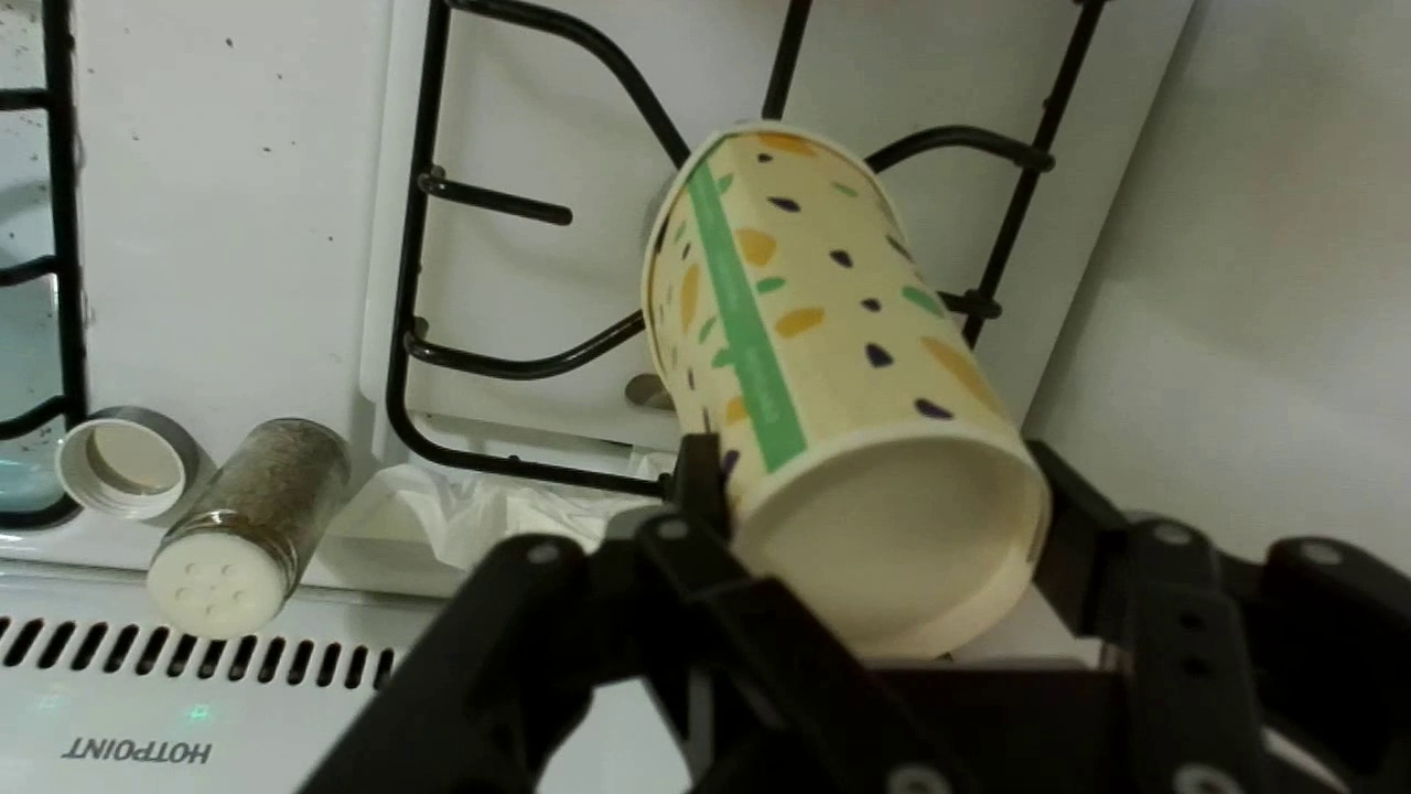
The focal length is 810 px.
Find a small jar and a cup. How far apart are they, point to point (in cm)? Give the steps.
Small jar: pixel (233, 558), depth: about 25.6 cm
Cup: pixel (810, 354), depth: about 14.9 cm
Gap in the image plane: about 17.9 cm
Depth gap = 25.6 - 14.9 = 10.7 cm
Total distance = sqrt(gap in the image plane^2 + depth gap^2) = sqrt(17.9^2 + 10.7^2) = 20.9 cm
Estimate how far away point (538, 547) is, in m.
0.12
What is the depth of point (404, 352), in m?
0.31
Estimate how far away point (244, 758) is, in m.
0.30
